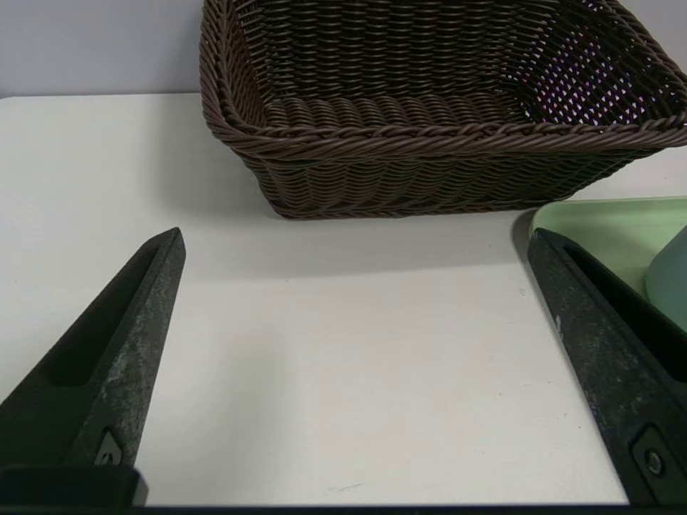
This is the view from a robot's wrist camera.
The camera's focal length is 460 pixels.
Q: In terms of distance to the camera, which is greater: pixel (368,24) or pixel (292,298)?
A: pixel (368,24)
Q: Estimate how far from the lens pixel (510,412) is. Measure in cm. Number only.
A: 26.1
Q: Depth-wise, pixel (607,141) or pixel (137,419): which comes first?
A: pixel (137,419)
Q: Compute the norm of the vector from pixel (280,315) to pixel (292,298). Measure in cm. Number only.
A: 1.4
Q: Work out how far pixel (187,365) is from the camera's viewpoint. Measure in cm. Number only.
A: 25.7
